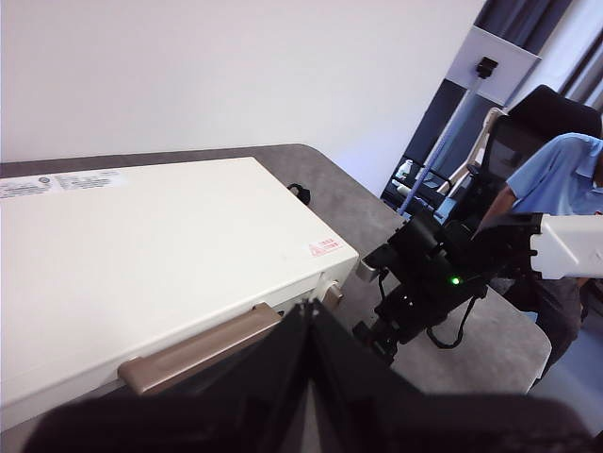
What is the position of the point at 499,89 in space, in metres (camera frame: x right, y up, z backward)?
(0.724, 0.523, -1.631)

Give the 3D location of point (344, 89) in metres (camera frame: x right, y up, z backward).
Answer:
(0.095, 0.366, -1.138)

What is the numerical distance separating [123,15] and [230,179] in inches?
13.33

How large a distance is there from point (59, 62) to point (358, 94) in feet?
2.56

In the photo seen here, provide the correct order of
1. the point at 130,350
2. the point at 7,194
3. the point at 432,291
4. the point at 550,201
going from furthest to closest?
the point at 550,201 > the point at 432,291 > the point at 7,194 > the point at 130,350

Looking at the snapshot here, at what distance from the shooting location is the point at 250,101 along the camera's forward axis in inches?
36.28

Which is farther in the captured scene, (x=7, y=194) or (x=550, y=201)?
(x=550, y=201)

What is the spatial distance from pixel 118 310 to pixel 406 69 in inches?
47.28

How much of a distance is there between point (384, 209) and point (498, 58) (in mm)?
910

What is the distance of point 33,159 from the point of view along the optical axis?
2.235ft

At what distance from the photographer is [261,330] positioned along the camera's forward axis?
353 millimetres

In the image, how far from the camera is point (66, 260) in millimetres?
319

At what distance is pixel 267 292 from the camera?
37.7 cm

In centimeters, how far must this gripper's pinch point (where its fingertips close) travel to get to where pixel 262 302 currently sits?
26.5

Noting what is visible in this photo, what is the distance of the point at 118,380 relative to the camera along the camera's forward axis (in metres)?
0.30

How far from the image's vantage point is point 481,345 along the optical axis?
802 mm

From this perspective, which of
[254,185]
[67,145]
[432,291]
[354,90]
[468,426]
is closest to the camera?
[468,426]

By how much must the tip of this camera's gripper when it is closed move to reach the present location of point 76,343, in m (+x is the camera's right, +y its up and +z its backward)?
(-0.148, -0.044, -0.149)

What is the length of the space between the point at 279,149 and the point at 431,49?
23.38 inches

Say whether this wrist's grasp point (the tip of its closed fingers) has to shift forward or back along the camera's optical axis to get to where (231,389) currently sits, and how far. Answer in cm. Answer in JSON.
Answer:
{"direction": "back", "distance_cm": 4.4}

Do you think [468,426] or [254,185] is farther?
[254,185]

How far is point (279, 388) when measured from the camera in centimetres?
8.0

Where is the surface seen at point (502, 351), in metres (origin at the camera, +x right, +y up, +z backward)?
(0.367, -0.235, -0.813)

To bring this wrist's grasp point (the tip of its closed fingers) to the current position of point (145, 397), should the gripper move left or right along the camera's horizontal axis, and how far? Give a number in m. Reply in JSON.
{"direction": "left", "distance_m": 0.022}

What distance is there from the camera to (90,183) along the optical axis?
1.302 ft

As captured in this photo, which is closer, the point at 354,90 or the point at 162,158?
the point at 162,158

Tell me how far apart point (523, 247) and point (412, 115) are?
1.22 m
